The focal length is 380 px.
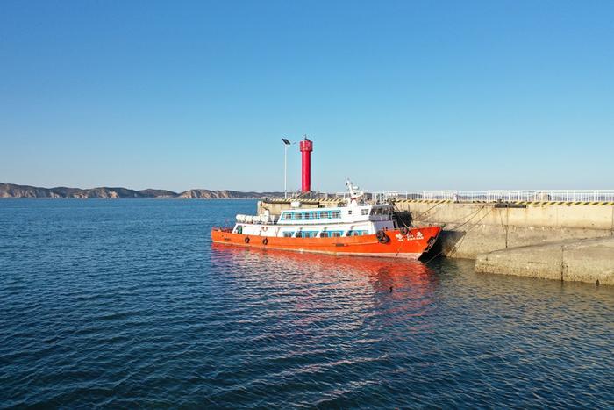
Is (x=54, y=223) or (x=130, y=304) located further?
(x=54, y=223)

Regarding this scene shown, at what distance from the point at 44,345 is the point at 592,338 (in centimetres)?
2361

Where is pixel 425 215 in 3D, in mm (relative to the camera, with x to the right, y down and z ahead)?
(12692, 1124, 40906)

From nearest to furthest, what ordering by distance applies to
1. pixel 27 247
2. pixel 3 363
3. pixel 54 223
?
pixel 3 363 → pixel 27 247 → pixel 54 223

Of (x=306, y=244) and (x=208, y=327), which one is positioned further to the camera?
(x=306, y=244)

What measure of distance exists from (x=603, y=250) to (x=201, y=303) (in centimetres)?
2641

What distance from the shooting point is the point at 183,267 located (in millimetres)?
33750

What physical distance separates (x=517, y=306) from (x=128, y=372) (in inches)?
776

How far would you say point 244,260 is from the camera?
1474 inches

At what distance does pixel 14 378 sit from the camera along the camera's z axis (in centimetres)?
1323

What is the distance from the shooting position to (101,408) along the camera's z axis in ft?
38.0

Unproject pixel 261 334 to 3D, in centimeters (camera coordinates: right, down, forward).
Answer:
(-209, 596, 1770)

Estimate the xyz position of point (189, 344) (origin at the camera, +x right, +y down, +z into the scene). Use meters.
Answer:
(-5.00, 5.95, 16.34)

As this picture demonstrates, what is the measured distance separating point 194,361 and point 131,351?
2.93 meters

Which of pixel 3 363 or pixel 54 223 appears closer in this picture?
pixel 3 363

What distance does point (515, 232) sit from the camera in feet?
111

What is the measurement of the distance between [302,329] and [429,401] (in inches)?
296

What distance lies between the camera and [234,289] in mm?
26031

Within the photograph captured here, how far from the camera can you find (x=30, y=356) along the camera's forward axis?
15016mm

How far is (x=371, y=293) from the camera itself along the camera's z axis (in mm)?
24859

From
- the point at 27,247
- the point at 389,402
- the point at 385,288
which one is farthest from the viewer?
the point at 27,247

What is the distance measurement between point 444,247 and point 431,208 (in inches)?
185

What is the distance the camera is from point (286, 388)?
505 inches
